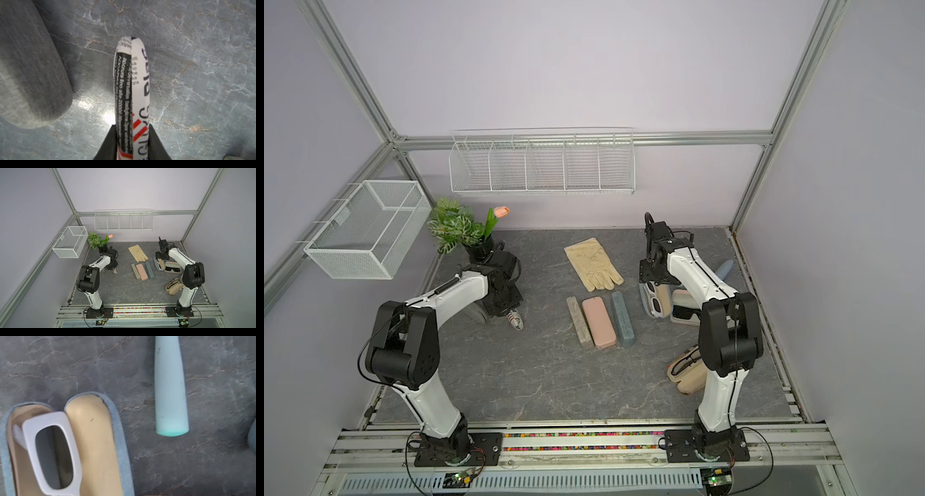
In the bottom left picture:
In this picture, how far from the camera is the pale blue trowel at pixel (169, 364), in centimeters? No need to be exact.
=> 19 centimeters
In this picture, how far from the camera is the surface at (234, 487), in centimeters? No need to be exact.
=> 24 centimeters
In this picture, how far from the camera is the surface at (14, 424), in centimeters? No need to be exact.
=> 13 centimeters
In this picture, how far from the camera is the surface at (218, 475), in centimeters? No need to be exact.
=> 23 centimeters
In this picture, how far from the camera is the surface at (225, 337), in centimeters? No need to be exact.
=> 23 centimeters
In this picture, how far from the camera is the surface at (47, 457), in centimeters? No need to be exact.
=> 15 centimeters
